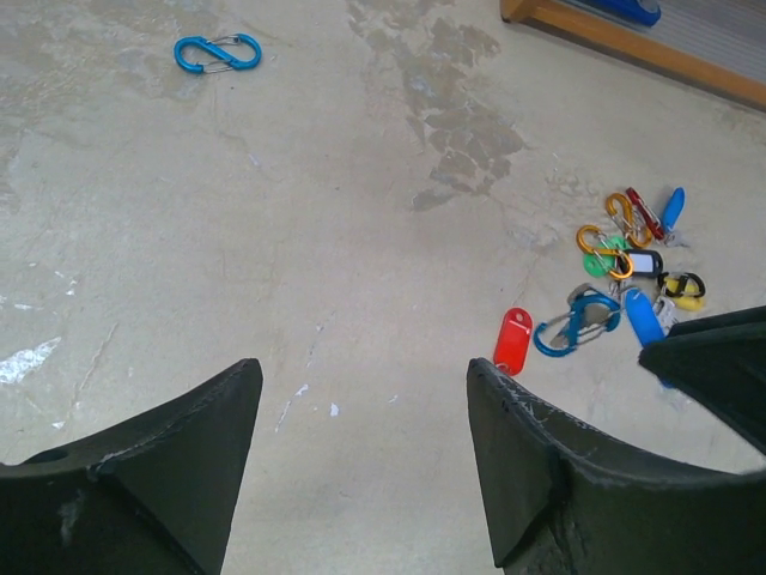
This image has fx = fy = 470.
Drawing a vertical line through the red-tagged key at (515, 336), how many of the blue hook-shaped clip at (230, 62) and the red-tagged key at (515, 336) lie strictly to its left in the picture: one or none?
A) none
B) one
B

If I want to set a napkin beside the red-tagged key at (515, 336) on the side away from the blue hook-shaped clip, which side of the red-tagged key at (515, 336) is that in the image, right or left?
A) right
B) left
A

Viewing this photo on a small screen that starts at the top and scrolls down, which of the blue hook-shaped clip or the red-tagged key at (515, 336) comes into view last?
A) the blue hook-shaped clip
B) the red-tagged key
B

